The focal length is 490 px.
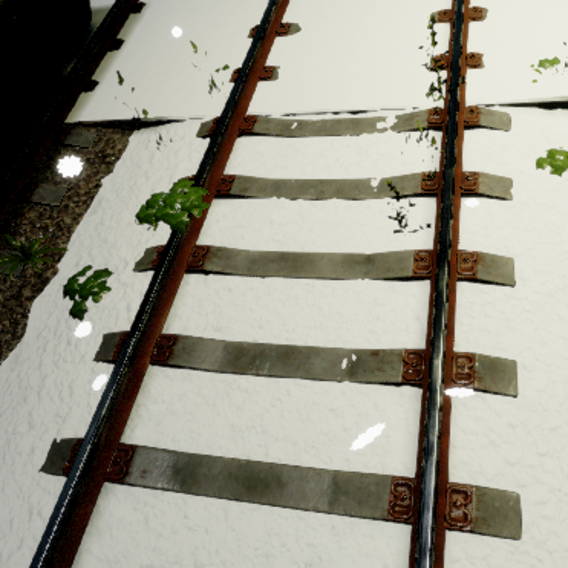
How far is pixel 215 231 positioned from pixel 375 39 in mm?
2681

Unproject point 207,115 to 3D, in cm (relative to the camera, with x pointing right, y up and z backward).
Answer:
(-74, 171, -506)

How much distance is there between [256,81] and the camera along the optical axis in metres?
5.04

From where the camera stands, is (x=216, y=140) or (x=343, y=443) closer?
(x=343, y=443)

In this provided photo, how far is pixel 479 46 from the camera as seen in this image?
14.4ft

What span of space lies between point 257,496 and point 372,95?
349 cm

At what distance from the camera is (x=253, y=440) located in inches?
127

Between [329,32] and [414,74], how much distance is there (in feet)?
4.15

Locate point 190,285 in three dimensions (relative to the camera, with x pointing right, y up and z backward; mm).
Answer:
(-693, -1, -3997)

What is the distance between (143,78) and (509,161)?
13.4ft

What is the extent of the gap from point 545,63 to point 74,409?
15.5 ft

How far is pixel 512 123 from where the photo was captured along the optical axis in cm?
391

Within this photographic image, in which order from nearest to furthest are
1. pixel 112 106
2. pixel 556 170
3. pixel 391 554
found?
pixel 391 554 < pixel 556 170 < pixel 112 106

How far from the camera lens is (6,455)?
12.5 ft

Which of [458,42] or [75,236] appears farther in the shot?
[75,236]

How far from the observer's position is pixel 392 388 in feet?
10.1

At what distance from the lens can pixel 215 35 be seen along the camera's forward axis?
5750mm

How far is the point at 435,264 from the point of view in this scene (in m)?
3.32

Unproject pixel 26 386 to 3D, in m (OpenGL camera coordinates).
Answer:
(-1.87, -0.75, -4.09)

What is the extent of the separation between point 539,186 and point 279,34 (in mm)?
3403

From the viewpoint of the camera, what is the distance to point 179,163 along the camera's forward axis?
4.80m

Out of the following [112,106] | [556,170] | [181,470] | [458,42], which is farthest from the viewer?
[112,106]

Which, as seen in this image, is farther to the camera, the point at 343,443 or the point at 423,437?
the point at 343,443
